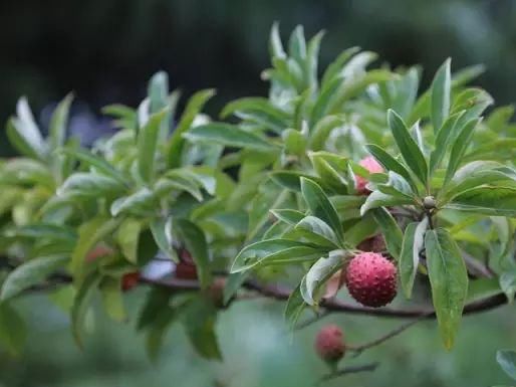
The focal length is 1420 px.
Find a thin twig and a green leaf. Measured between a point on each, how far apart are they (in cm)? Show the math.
Thin twig: at (384, 337), depth ≈ 74.6 cm
Green leaf: at (504, 204), depth ≈ 61.4 cm
Gap in the image plane ≈ 8.2 cm
Depth gap = 74.6 - 61.4 = 13.2 cm
Distance = √(gap in the image plane² + depth gap²) = √(8.2² + 13.2²) = 15.5 cm
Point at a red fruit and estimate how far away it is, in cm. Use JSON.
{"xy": [371, 279], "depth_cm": 61.8}
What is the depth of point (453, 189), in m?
0.626
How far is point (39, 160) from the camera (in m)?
0.870
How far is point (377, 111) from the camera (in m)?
0.826
